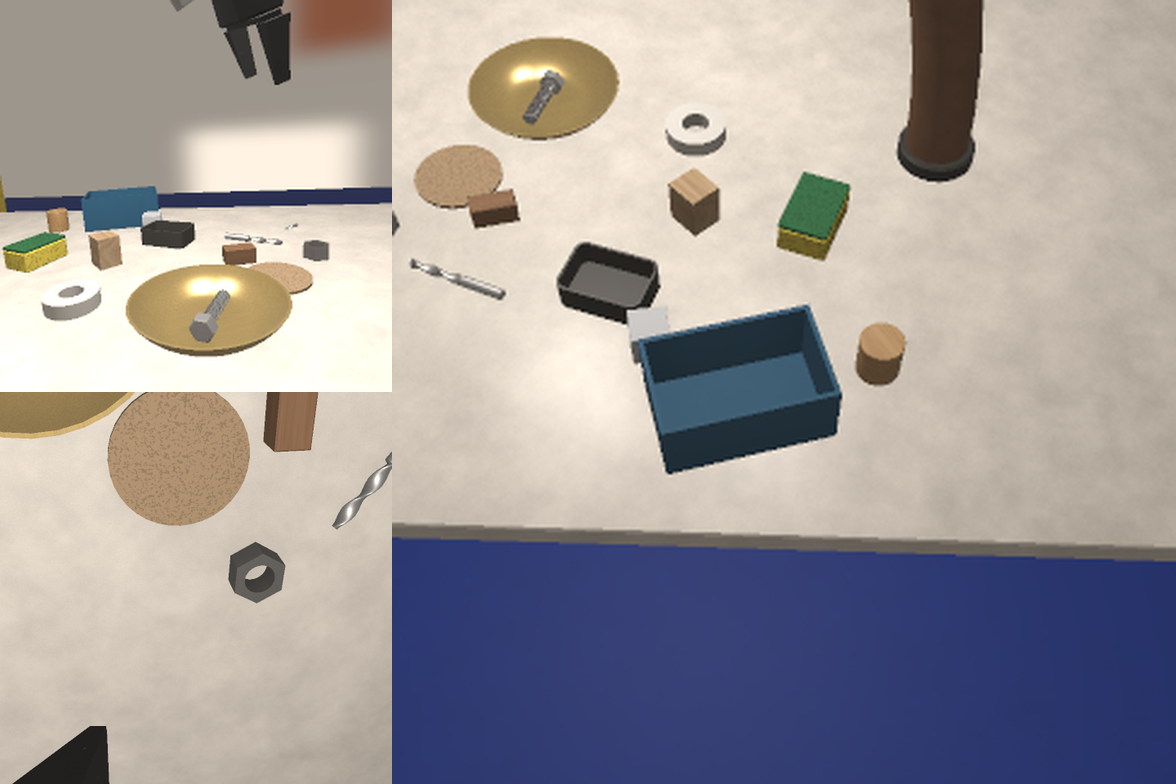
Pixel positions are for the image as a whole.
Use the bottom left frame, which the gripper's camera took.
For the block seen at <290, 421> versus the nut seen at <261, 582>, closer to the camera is the block.
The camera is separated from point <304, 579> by 42.1 centimeters.
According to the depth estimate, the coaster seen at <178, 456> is 34.1 centimeters from the camera.
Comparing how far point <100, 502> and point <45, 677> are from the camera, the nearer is point <100, 502>.
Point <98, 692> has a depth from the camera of 44.3 centimeters.
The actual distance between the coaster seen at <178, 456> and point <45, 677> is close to 21.5 centimeters.
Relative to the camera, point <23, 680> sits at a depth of 42.1 centimeters.
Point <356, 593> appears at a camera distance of 44.0 centimeters.
